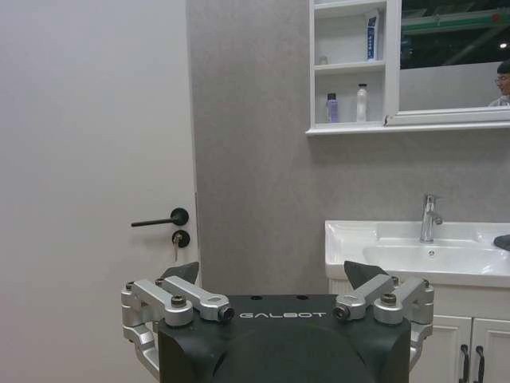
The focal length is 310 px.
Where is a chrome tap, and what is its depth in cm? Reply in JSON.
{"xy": [431, 217], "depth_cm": 116.4}
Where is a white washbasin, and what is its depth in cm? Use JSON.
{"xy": [463, 257], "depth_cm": 112.5}
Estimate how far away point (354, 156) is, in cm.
127.4
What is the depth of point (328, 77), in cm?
125.7
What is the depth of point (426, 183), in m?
1.232
